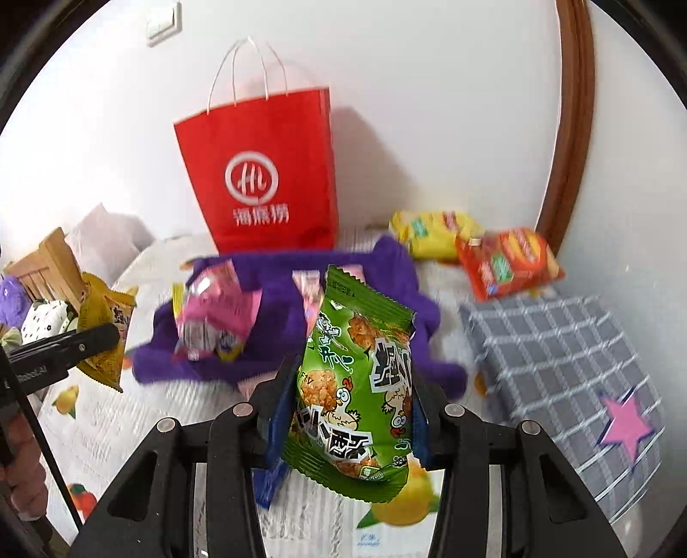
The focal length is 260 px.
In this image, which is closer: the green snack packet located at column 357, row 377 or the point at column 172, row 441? the point at column 172, row 441
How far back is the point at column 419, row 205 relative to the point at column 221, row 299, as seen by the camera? around 8.8 in
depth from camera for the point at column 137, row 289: around 15.8 in
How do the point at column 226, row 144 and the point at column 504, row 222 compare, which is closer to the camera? the point at column 226, row 144
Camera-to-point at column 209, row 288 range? around 12.2 in
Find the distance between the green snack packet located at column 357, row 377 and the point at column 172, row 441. around 2.6 in
